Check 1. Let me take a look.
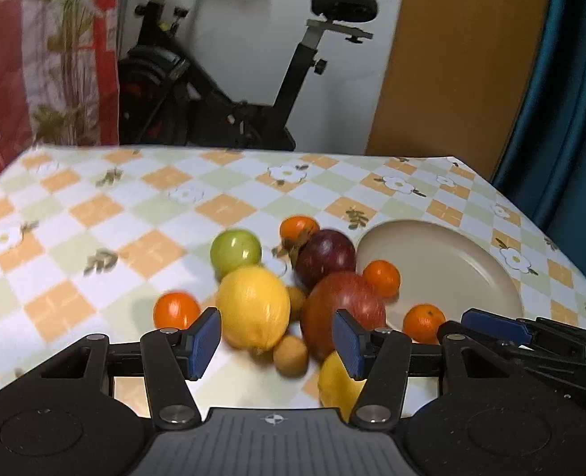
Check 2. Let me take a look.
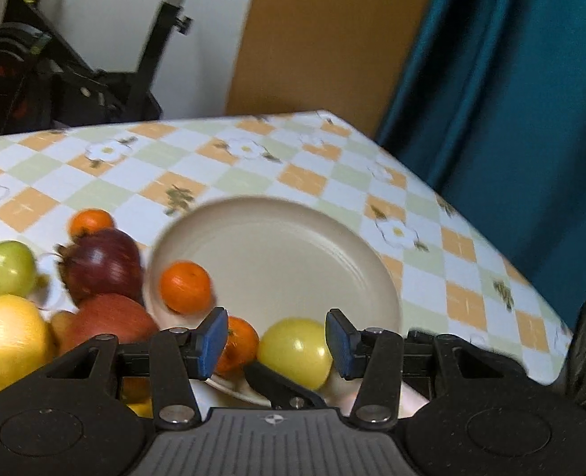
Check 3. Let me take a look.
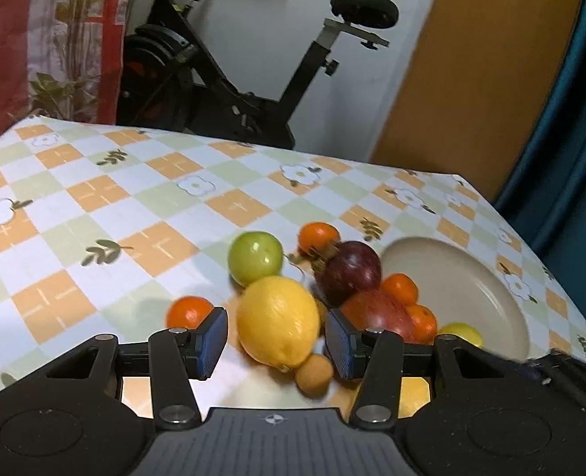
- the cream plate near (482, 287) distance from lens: 35.5 cm.
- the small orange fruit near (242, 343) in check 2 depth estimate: 18.8 cm.
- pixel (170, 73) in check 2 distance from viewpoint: 108.3 cm.
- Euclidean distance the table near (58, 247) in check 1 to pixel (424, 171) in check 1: 59.4 cm.
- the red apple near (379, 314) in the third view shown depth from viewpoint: 21.1 cm.
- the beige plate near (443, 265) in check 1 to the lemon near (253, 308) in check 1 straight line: 24.4 cm.
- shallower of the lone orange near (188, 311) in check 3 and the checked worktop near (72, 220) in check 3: The lone orange.
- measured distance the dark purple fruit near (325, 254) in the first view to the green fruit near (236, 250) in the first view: 7.5 cm.
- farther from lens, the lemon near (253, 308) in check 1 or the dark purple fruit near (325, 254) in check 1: The dark purple fruit.
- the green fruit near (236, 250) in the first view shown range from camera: 28.1 cm.
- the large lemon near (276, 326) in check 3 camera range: 20.2 cm.
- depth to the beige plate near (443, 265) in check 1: 36.1 cm.
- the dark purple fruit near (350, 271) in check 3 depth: 25.6 cm.
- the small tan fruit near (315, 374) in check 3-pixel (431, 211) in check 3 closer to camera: The small tan fruit near (315, 374) in check 3.
